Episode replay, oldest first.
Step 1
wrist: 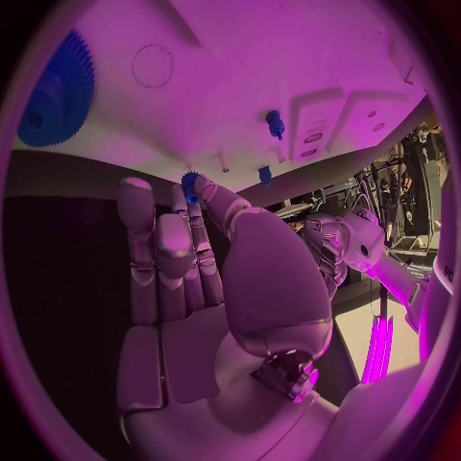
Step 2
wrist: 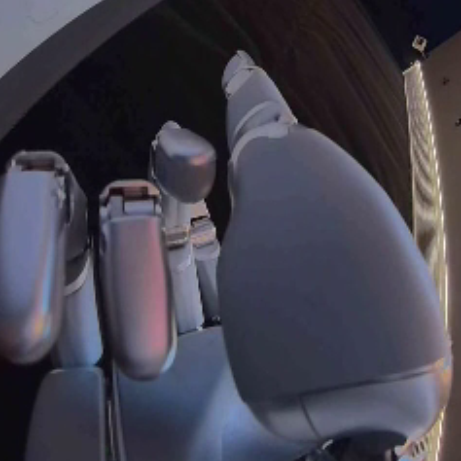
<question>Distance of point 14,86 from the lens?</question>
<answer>0.201 meters.</answer>
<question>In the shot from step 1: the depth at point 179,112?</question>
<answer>0.076 meters.</answer>
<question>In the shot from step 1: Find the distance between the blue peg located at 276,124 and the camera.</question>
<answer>0.095 meters.</answer>
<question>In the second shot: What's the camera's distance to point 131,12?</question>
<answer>0.324 meters.</answer>
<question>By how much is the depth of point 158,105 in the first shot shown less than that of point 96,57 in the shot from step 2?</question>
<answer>0.266 meters.</answer>
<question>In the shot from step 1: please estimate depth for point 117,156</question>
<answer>0.085 meters.</answer>
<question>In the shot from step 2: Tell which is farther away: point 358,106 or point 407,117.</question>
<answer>Point 407,117.</answer>
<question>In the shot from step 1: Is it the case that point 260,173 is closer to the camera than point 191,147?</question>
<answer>Nope.</answer>
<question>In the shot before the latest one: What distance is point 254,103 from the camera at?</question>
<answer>0.083 meters.</answer>
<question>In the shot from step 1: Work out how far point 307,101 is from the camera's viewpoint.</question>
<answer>0.077 meters.</answer>
